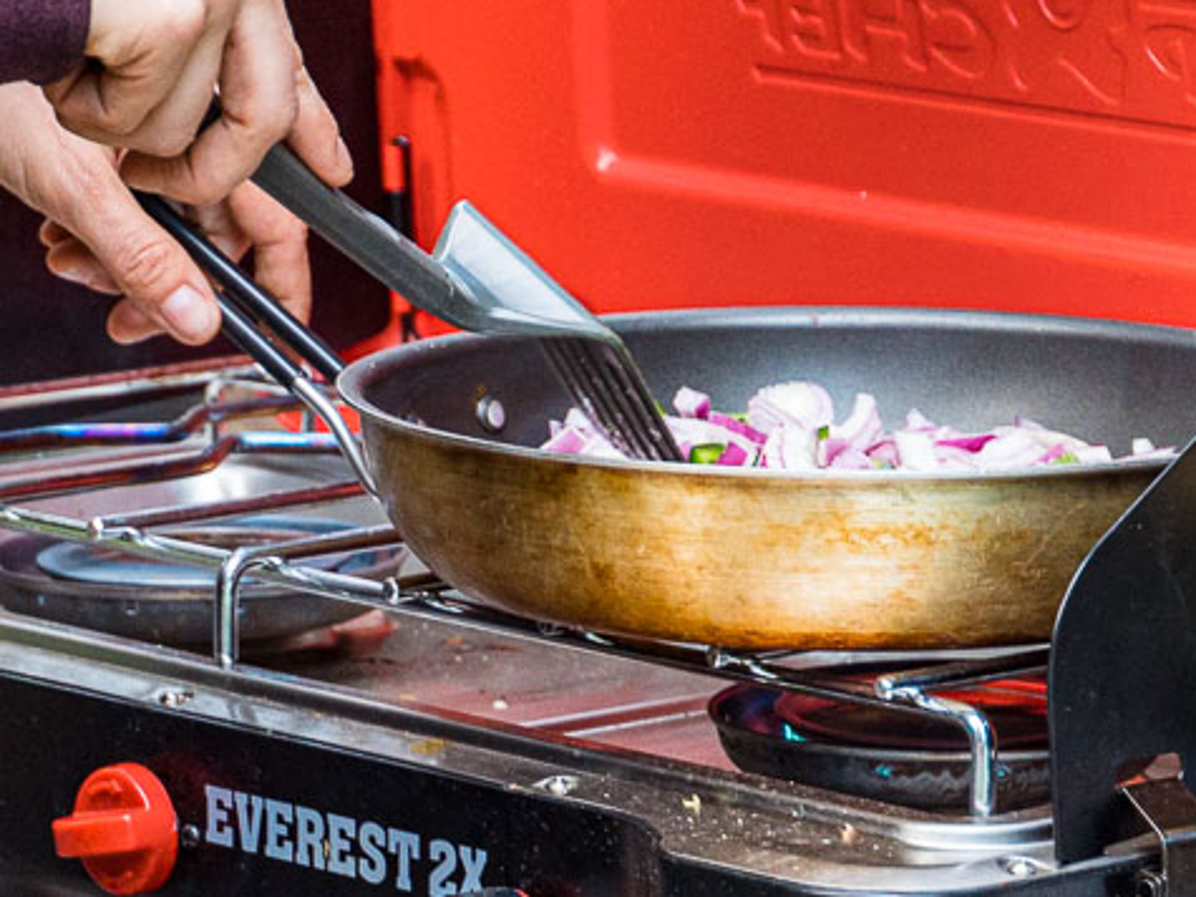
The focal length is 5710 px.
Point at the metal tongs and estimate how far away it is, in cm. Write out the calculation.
Position in the image: (474, 293)
Edges: (258, 167), (676, 439)
Span in the image = sqrt((676 - 258)^2 + (439 - 167)^2) = 499 px
Real span: about 15.6 cm
Distance from the camera = focal length * real span / span in the image = 5710 * 15.6 / 499 = 178.5 cm
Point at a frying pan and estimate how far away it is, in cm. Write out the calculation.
Position in the image: (754, 517)
Edges: (346, 454), (1144, 482)
Span in the image = sqrt((1144 - 346)^2 + (482 - 454)^2) = 798 px
Real span: about 22.6 cm
Distance from the camera = focal length * real span / span in the image = 5710 * 22.6 / 798 = 161.7 cm
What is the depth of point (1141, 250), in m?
1.887
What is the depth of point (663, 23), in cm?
206.1
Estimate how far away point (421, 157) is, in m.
2.149
